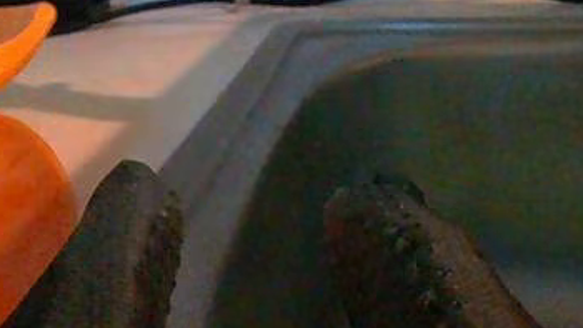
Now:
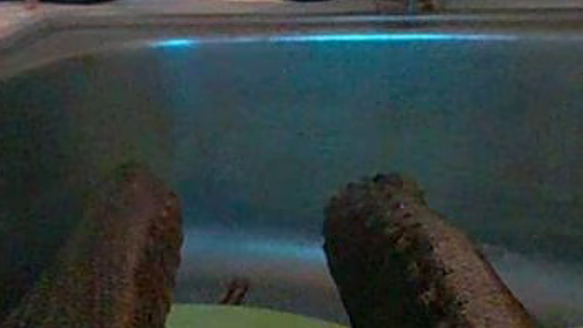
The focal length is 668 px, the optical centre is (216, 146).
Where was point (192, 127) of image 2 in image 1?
[474, 148]
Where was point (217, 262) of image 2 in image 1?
hidden
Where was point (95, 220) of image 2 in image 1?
on the gripper
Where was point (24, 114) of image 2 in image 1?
[317, 136]
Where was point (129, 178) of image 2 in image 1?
on the gripper
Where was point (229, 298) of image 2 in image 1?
out of view
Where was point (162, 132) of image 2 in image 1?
[439, 154]
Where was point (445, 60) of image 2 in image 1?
out of view
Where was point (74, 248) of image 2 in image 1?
on the gripper
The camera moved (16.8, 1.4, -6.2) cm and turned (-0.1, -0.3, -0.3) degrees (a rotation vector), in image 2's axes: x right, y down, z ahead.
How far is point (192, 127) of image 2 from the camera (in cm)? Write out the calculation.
Match in image 1: (474, 148)
Lens distortion: small
Without the rotation = (474, 148) rotated by (0.1, 0.3, 0.3) degrees = (478, 148)
Disparity in x = 478 − 192 = 286 px
Pixels from centre = 478 − 216 = 262 px
Depth = (focal length × move right − pixels from centre × move ahead) ÷ disparity = (668 × 16.8 − 262 × (-6.2)) ÷ 286 = (11222.4 − (-1624.4)) ÷ 286 = 12846.8 ÷ 286 = 44.9 cm
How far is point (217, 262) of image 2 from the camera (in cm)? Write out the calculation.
Match in image 1: hidden, so can't triangulate
Depth ≈ 45.6 cm
